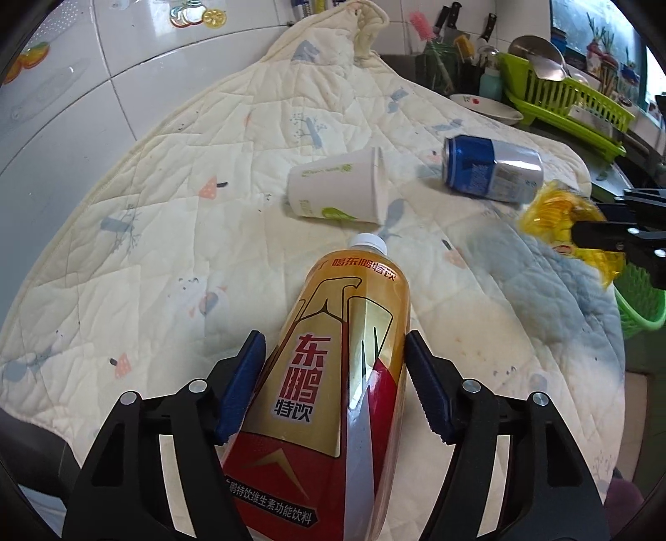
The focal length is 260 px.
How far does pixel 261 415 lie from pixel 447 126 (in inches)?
18.13

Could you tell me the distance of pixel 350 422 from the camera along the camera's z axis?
0.072 meters

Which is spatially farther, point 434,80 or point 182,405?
point 434,80

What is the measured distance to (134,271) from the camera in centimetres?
19.7

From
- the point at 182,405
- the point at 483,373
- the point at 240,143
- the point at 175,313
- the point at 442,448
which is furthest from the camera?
the point at 240,143

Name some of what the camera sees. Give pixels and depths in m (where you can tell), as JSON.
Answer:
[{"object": "green dish rack", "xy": [561, 96]}, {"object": "white bowl", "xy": [487, 106], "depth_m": 0.464}, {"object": "cream quilt", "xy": [166, 207], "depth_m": 0.222}, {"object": "white paper cup", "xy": [337, 187], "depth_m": 0.202}]

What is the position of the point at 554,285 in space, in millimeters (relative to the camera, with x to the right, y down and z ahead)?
(196, 15, 167)

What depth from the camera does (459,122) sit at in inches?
14.31

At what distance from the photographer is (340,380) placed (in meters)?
0.083

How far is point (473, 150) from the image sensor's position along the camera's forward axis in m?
0.207

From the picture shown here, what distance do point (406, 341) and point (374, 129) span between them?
14.12 inches

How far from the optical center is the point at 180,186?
232 mm

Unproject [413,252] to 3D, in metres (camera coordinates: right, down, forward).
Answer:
(0.067, -0.014, 0.211)

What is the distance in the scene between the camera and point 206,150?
0.816ft

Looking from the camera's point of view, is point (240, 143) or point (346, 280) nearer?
point (346, 280)

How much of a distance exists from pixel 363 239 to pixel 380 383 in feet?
0.301

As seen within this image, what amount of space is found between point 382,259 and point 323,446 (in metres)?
0.096

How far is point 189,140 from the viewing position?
22.9cm
